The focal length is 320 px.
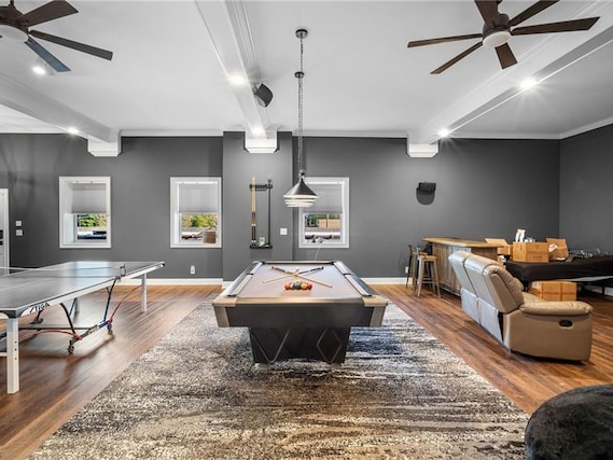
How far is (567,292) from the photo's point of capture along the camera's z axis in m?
5.17

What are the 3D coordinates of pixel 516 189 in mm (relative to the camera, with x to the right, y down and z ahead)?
(4411, -862, 6873)

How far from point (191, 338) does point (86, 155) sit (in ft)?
17.0

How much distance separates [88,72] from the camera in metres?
3.91

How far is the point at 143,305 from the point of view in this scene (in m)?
4.67

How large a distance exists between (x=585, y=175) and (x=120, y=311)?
8.59m

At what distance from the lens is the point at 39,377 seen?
2.68 m

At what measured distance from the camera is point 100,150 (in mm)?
6356

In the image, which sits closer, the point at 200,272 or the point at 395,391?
the point at 395,391

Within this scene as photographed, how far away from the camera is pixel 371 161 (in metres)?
6.72

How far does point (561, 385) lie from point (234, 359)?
2747mm

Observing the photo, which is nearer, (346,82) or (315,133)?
(346,82)

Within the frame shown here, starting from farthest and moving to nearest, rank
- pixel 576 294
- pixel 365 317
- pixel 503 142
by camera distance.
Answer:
pixel 503 142 > pixel 576 294 > pixel 365 317

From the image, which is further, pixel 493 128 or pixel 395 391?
pixel 493 128

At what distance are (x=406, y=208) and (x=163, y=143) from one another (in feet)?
17.1

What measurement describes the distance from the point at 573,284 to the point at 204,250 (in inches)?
257

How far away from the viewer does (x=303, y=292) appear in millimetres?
2609

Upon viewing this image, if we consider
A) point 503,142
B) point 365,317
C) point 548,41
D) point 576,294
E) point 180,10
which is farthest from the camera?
point 503,142

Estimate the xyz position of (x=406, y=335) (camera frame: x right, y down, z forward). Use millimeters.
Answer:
(1131, 1196, 3674)

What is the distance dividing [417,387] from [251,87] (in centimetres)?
367

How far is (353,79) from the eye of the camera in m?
4.16

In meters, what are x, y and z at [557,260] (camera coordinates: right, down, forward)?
(4.19, 0.50, 5.47)

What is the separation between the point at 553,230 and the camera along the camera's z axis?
689cm
